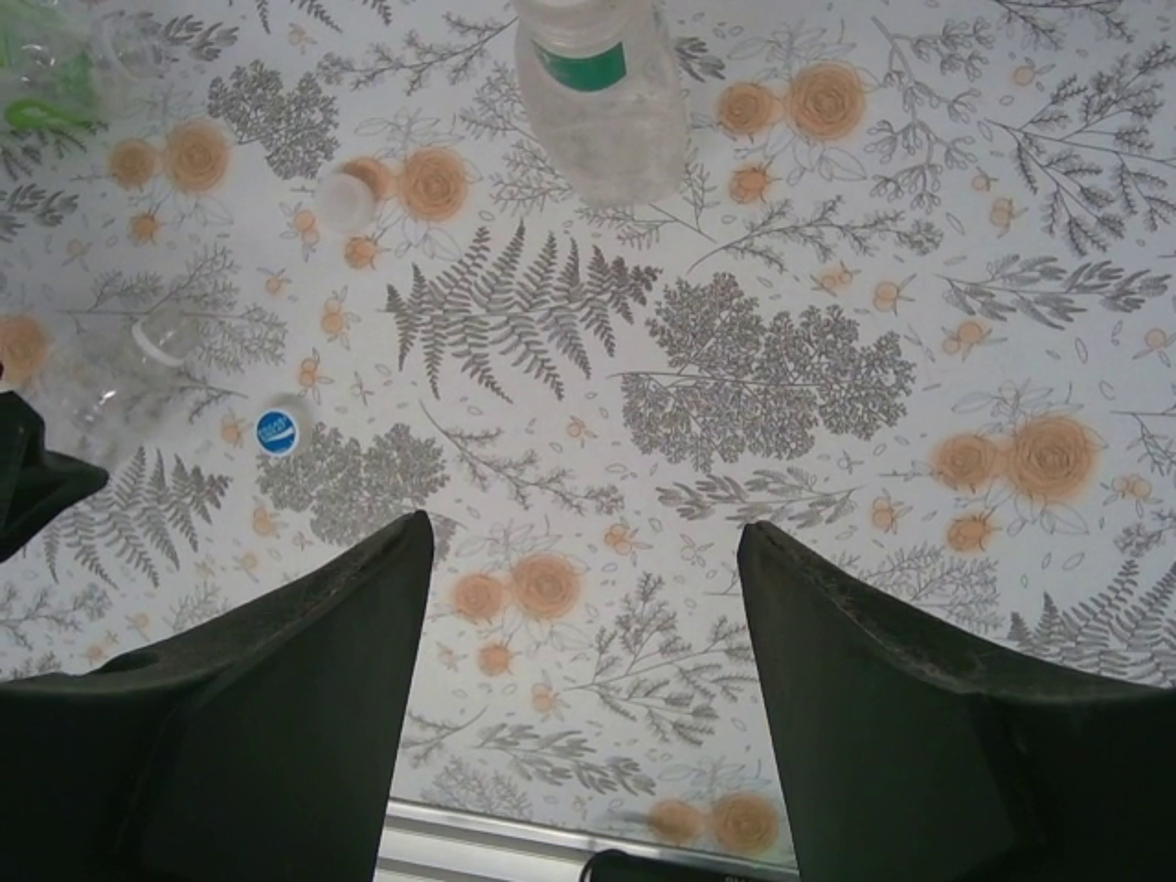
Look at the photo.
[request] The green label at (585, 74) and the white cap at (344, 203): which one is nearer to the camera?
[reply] the green label
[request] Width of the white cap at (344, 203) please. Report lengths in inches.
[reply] 1.4 in
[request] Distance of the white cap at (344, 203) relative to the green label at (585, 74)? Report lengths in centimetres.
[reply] 21.7 cm
